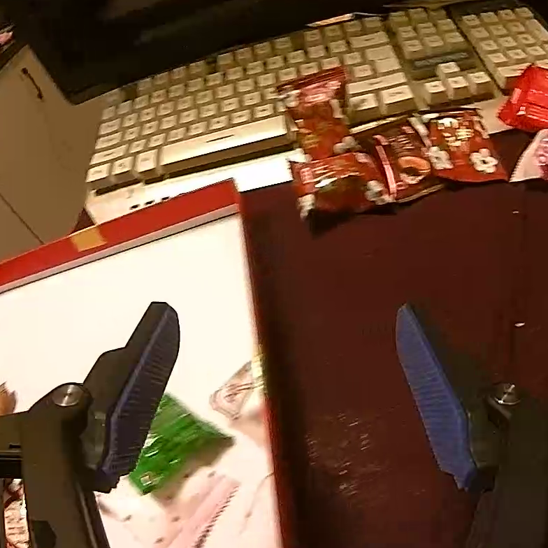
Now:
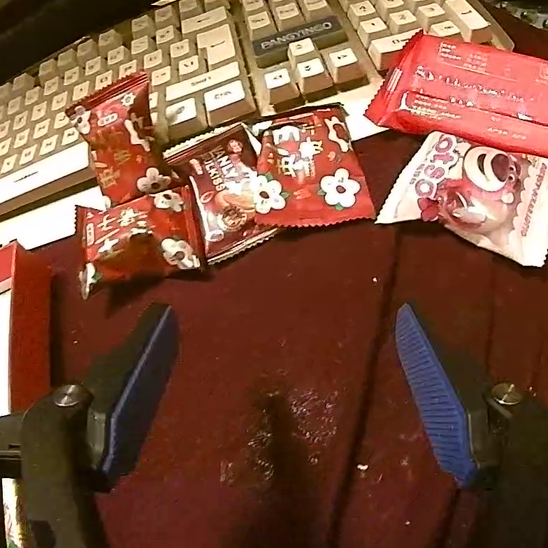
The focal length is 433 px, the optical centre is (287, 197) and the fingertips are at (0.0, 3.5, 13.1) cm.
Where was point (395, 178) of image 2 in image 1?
[519, 156]
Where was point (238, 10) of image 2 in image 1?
[393, 36]
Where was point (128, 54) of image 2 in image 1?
[307, 57]
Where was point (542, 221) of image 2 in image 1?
out of view
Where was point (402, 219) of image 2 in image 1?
[529, 177]
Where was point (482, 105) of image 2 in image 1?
out of view
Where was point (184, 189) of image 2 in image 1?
[372, 153]
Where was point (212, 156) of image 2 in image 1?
[391, 134]
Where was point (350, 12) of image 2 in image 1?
[479, 46]
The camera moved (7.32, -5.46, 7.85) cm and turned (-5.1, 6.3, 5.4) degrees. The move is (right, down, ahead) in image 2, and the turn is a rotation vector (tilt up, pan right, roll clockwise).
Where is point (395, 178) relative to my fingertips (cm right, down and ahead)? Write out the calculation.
Match in image 1: (519, 156)
Lens distortion: too large to triangulate
Depth by eye ~ 19.7 cm
Right of the camera = (x - centre x) * depth / focal length = (395 - 287) * 19.7 / 433 = 4.9 cm
Down from the camera = (y - centre y) * depth / focal length = (178 - 197) * 19.7 / 433 = -0.9 cm
From the fingertips = (right, down, depth) - fingertips = (4.9, -0.9, 19.7) - (0.0, 3.5, 13.1) = (4.9, -4.4, 6.6) cm
Between the fingers? no
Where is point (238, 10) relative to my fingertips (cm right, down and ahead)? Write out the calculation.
Match in image 1: (393, 36)
Lens distortion: too large to triangulate
Depth by eye ~ 27.8 cm
Right of the camera ~ -3.4 cm
Down from the camera ~ -12.9 cm
From the fingertips = (right, down, depth) - fingertips = (-3.4, -12.9, 27.8) - (0.0, 3.5, 13.1) = (-3.4, -16.4, 14.7) cm
Between the fingers? no
